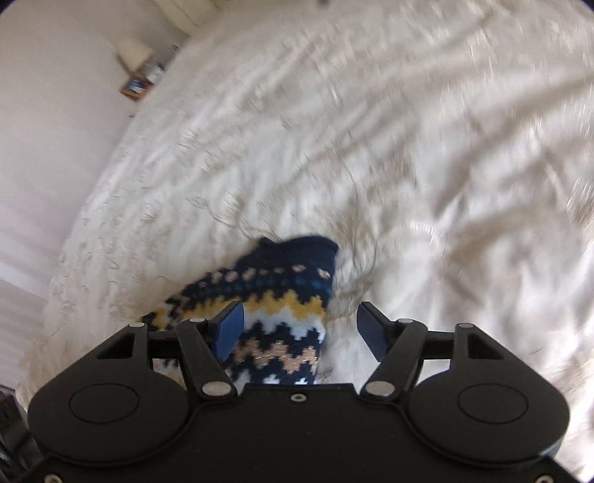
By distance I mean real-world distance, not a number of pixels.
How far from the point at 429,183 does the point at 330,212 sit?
0.286ft

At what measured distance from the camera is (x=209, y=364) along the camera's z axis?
66 mm

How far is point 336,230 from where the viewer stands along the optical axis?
0.224 m

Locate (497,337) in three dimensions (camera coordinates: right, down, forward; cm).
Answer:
(12.5, 6.0, 13.5)

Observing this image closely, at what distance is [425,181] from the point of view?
0.201 meters

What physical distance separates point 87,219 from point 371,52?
781mm

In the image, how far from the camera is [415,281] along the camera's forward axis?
175mm

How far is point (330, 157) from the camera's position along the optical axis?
0.864 feet

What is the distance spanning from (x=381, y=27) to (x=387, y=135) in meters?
0.271

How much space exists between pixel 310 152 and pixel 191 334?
241mm

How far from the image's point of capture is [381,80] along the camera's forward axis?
276 millimetres

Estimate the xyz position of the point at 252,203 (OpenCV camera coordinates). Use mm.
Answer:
(-51, -42, 291)

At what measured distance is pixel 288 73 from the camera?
0.396m

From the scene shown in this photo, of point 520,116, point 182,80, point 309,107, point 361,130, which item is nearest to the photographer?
point 520,116

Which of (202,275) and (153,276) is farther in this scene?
(153,276)

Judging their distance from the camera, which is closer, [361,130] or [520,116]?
[520,116]

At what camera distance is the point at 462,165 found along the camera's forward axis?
0.190m

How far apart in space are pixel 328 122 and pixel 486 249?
21.6 centimetres

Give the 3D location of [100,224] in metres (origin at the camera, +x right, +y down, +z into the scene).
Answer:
(-0.494, -0.043, 0.550)

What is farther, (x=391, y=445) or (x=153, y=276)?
(x=153, y=276)

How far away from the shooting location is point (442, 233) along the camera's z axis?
179mm

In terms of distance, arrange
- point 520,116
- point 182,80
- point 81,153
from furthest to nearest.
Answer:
point 81,153 → point 182,80 → point 520,116

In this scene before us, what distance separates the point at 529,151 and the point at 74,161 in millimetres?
1757
